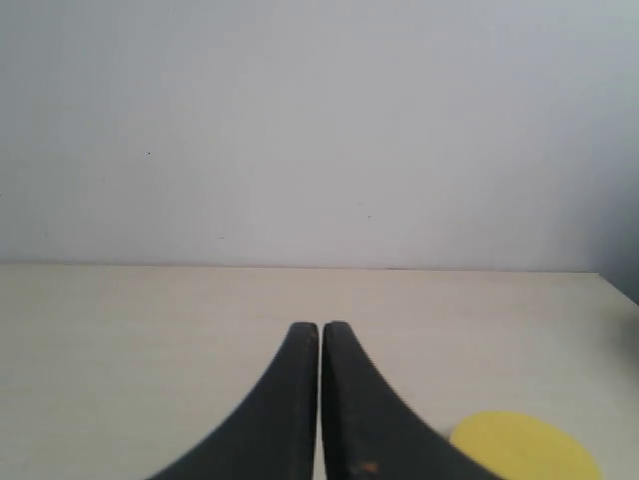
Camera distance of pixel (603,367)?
0.517 meters
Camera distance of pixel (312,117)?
0.649 meters
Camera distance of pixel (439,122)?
0.654 meters
